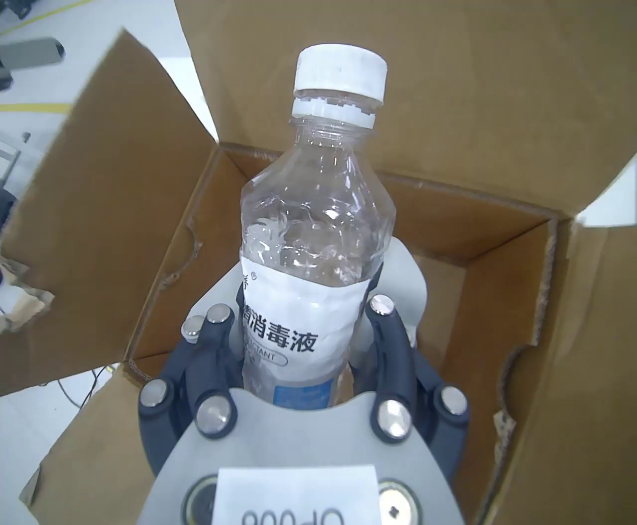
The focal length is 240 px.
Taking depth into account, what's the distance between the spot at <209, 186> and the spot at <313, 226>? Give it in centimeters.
roughly 20.3 centimeters
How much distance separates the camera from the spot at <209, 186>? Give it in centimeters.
roughly 24.2 centimeters
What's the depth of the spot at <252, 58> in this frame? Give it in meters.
roughly 0.157 meters
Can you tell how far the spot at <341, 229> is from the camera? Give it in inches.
roughly 3.1 inches
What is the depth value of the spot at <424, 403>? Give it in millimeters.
roughly 69 millimeters
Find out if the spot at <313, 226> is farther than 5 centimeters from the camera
yep
